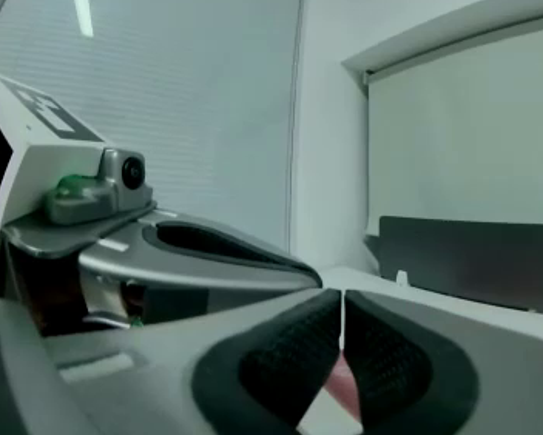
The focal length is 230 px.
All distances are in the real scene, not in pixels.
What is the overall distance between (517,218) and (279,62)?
1.101 meters

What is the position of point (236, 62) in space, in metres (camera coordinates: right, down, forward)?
(-0.162, -0.573, 0.787)

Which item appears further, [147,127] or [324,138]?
[324,138]

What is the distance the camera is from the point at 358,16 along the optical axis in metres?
0.858

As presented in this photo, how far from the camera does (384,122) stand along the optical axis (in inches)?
37.18

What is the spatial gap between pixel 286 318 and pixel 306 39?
3.820 ft

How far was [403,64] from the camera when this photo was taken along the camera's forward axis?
2.655 ft

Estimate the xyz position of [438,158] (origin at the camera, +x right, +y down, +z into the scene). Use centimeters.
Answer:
(64.6, -21.9, 73.1)

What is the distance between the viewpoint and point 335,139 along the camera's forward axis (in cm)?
100.2

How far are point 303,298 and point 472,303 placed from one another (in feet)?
2.421

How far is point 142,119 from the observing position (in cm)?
69.2

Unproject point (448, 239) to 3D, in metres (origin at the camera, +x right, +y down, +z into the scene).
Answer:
(0.523, 0.089, 0.579)

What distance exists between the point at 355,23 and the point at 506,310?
1.385 metres

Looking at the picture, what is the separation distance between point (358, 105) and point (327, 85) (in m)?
0.215

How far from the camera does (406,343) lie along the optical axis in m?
0.063

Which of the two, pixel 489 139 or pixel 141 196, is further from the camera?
pixel 489 139

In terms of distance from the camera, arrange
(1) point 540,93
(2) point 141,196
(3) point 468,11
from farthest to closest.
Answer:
(3) point 468,11 > (1) point 540,93 > (2) point 141,196

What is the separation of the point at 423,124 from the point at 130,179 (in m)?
1.016

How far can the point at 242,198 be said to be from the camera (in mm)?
868

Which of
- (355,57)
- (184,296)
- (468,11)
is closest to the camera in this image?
(184,296)

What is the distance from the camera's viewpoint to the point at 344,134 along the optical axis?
3.353 ft

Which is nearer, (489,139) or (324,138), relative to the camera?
(489,139)

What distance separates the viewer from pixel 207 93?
2.503 feet
